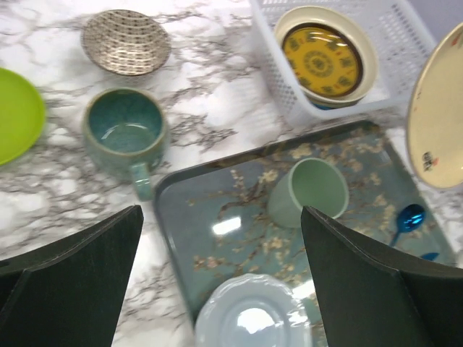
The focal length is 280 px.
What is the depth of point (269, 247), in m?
0.40
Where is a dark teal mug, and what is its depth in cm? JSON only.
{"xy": [124, 124], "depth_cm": 39.2}
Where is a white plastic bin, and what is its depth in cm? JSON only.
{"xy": [401, 37], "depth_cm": 56.9}
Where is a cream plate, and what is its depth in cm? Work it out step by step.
Location: (435, 129)
Opposite edges: (434, 50), (434, 186)
Size in pixels = 186 - 50 = 136 px
Physical size ≈ 12.3 cm
Distance from the camera = focal length * physical size / size in pixels = 280 * 12.3 / 136 = 25.3 cm
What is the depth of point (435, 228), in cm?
49.4
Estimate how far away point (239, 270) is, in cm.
38.1
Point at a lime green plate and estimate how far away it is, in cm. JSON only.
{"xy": [22, 103], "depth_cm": 37.8}
